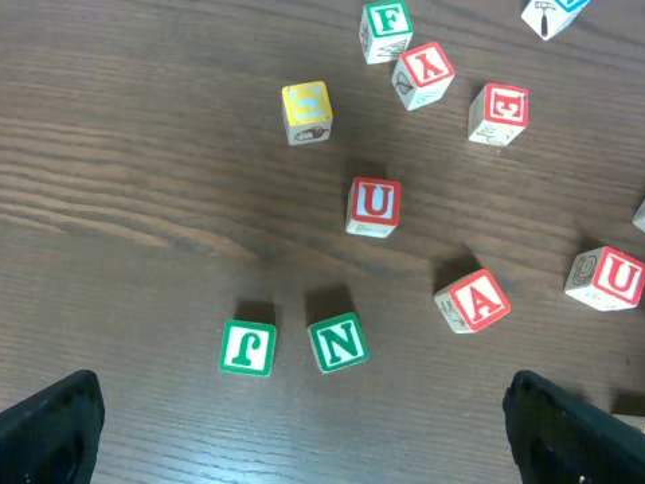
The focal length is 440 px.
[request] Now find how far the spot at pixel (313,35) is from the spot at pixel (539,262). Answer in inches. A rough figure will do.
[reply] 9 in
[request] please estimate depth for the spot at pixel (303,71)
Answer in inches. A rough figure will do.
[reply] 13 in
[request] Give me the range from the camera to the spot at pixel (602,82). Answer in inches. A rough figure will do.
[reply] 14 in
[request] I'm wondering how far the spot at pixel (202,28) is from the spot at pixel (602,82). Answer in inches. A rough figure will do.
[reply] 12 in
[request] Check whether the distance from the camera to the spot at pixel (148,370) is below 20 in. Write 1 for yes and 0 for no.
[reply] 1
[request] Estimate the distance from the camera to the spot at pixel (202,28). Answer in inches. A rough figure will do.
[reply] 13 in
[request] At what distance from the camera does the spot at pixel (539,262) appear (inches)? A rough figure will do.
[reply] 12 in
